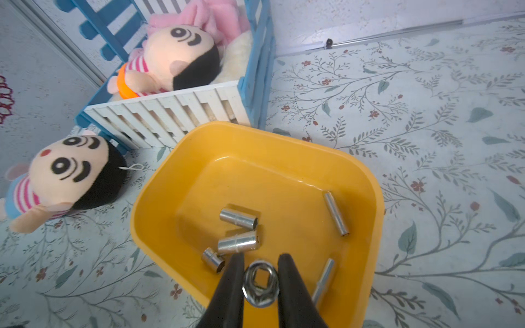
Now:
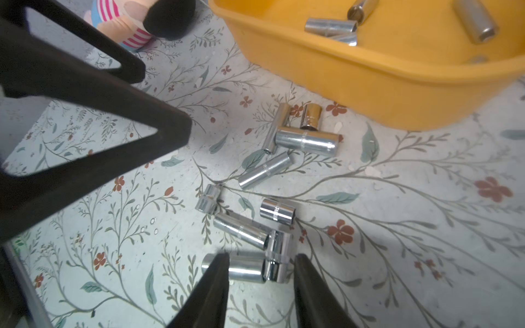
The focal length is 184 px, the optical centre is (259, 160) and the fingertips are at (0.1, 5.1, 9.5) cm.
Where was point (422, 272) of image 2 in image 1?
out of view
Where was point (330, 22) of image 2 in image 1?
[238, 215]
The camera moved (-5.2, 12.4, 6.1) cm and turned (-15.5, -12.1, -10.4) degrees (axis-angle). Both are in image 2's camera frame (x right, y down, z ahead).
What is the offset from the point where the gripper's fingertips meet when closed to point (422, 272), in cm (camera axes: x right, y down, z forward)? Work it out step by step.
In image 1: out of view, so can't triangulate
Depth: about 10.7 cm
Right of the camera: about 9.5 cm
Down from the camera: about 6.1 cm
Offset = (right, down, depth) - fingertips = (9.5, 6.1, 10.7) - (0.1, 5.1, 9.5) = (9.4, 1.0, 1.2) cm
Between the fingers? no
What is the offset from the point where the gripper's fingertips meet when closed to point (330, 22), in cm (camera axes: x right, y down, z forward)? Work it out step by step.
In image 1: (238, 215)
Lens distortion: small, but non-square pixels can throw off triangulation
Depth: about 17.8 cm
Right of the camera: about 6.9 cm
Down from the camera: about -12.5 cm
Offset = (right, down, depth) - fingertips = (6.9, -12.5, 17.8) - (0.1, 5.1, 9.5) = (6.8, -17.6, 8.3) cm
Between the fingers? no
